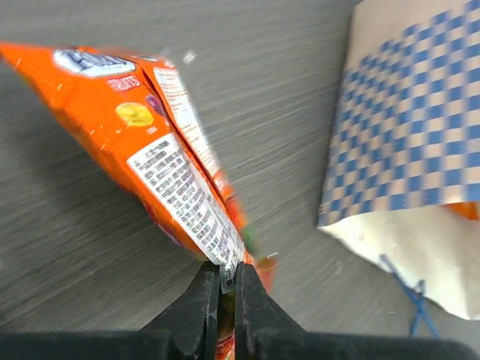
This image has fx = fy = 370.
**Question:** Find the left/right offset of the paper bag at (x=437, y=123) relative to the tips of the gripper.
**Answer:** 14.2 centimetres to the right

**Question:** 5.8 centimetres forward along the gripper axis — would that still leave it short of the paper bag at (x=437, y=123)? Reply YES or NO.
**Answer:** YES

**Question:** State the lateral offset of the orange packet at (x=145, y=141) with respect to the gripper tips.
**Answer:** 2.7 centimetres to the left

